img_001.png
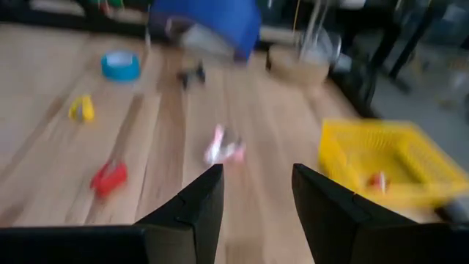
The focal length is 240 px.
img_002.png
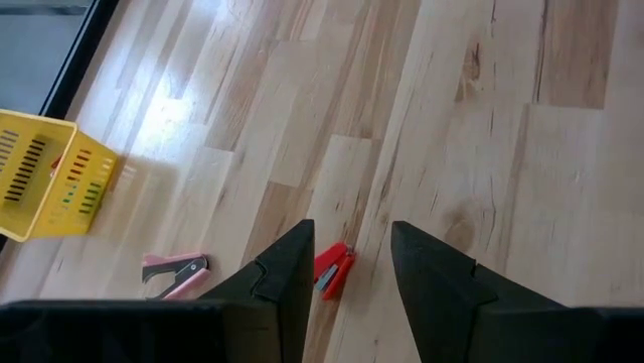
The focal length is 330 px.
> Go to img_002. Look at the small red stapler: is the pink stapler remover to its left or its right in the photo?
Left.
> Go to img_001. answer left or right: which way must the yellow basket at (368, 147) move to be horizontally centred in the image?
Left.
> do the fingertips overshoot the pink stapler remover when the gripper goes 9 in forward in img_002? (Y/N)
Y.
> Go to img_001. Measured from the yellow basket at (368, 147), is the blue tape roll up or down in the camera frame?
Up.
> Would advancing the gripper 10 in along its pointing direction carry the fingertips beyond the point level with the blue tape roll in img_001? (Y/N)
N.
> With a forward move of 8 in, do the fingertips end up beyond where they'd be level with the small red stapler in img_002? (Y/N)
Y.
